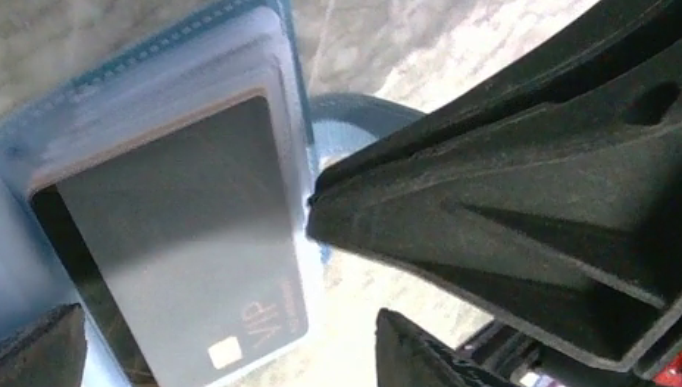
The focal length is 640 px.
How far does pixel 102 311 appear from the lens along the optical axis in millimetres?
141

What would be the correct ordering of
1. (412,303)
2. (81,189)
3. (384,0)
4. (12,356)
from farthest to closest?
(412,303)
(384,0)
(81,189)
(12,356)

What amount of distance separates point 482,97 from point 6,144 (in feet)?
0.333

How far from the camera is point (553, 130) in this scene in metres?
0.123

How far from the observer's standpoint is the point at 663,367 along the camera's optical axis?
0.143 metres

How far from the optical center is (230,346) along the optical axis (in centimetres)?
17.4

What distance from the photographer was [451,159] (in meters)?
0.132

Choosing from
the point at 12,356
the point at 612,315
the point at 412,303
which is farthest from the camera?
the point at 412,303

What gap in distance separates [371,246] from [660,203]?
5.7cm

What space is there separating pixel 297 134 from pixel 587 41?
0.211 ft

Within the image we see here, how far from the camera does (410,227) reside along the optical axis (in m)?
0.143

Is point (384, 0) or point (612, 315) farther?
point (384, 0)

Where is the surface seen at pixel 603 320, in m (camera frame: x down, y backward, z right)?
(0.028, -0.147, 0.057)

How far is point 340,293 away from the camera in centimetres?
25.2

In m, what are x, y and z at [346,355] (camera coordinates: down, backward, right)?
(0.071, -0.277, 0.002)

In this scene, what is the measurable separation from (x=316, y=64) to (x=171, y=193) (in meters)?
0.069

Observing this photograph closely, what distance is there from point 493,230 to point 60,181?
8.9cm

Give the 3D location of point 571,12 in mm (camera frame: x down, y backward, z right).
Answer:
(-76, -291, 96)

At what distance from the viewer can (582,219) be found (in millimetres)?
134

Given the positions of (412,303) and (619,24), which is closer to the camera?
(619,24)

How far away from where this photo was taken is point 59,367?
119mm

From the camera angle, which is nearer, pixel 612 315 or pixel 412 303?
pixel 612 315

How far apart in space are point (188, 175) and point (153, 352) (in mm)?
52
